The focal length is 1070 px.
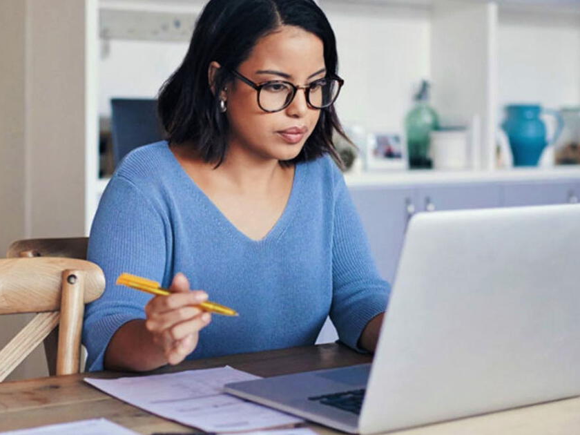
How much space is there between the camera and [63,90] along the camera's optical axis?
9.76ft

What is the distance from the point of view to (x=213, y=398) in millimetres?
1199

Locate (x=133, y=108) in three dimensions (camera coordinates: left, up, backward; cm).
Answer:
(48, 33, -325)

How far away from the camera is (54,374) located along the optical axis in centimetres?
149

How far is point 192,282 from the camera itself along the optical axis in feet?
5.45

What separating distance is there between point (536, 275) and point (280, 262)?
26.2 inches

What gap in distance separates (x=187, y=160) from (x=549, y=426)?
80 cm

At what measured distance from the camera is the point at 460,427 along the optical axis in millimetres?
1115

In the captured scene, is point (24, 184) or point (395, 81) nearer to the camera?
point (24, 184)

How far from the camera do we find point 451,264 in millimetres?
1024

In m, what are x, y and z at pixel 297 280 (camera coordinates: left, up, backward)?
(-0.01, -0.10, -1.74)

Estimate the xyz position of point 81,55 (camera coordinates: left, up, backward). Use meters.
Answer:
(0.57, 0.44, -2.91)

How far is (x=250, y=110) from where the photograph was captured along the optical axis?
166 cm

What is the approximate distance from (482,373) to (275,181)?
2.45 ft

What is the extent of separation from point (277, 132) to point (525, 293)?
24.9 inches

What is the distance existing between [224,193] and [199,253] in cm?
12

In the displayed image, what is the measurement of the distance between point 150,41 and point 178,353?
2.52m

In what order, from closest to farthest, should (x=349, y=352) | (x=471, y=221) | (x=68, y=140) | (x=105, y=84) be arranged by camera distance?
(x=471, y=221), (x=349, y=352), (x=68, y=140), (x=105, y=84)

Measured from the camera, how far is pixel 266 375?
4.40 ft

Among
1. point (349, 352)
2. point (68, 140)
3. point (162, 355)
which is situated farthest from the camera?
point (68, 140)

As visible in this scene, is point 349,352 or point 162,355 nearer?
point 162,355

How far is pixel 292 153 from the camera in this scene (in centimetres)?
166

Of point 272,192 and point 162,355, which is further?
point 272,192
